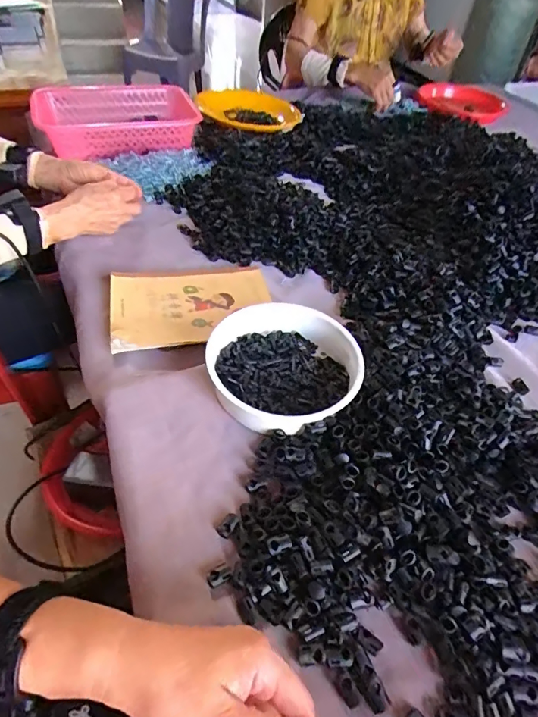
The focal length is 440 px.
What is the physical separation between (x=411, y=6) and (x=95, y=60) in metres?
1.81

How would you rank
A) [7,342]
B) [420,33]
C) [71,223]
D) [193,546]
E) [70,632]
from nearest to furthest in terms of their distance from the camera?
[70,632] < [193,546] < [71,223] < [7,342] < [420,33]

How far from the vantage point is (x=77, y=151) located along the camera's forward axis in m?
0.82

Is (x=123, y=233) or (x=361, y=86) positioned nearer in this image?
(x=123, y=233)

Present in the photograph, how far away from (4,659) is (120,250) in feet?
1.73

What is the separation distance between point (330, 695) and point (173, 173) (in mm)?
756

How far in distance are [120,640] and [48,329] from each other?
53.7cm

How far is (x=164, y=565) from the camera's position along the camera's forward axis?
1.159 ft

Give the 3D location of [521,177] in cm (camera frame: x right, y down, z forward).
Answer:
(38.2, -27.3, 65.8)

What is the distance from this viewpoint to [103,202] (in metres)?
0.63

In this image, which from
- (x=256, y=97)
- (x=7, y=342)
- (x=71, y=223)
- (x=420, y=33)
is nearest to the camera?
(x=71, y=223)

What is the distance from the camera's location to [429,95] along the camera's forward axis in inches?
49.16

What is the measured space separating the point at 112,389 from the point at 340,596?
29.2 cm

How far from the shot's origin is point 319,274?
2.162 ft

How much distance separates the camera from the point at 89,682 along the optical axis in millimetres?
245

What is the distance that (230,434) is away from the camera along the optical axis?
436mm

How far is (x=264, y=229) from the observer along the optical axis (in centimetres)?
67.2

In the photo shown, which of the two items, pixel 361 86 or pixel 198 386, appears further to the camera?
pixel 361 86

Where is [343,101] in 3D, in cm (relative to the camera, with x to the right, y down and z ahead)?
(18.2, -62.6, 106.2)

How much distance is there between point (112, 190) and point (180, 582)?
1.763 ft

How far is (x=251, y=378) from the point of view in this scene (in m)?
0.47

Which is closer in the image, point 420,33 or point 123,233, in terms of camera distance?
point 123,233

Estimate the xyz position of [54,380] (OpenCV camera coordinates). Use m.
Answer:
(-0.370, 0.037, 0.750)
